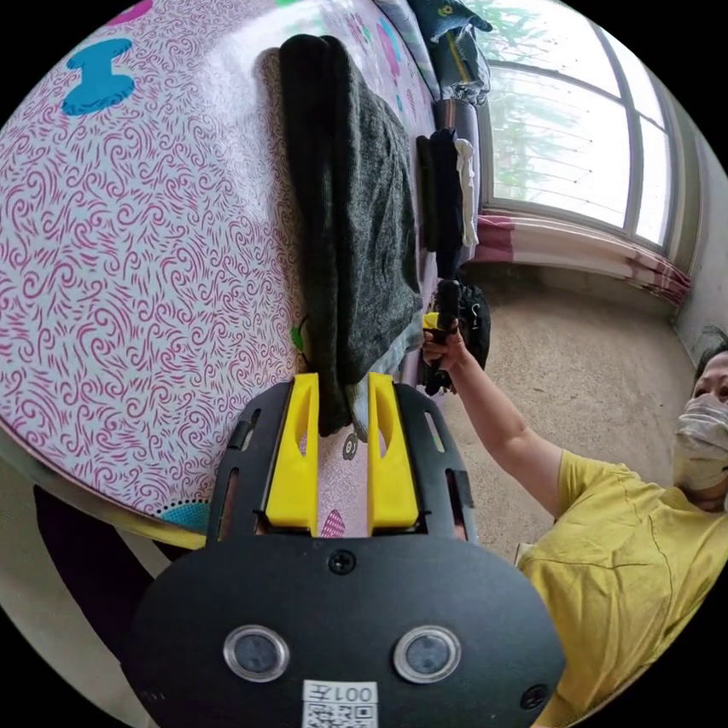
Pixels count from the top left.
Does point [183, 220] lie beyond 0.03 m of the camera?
yes
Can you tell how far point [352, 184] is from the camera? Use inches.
About 5.5 in.
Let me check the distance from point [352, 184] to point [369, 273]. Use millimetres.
Straight line: 89 mm.
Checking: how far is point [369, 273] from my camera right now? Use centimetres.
I'd say 21.9 cm.
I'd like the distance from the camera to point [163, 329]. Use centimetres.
Roughly 7.7 cm from the viewpoint.
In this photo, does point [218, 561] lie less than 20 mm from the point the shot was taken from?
no
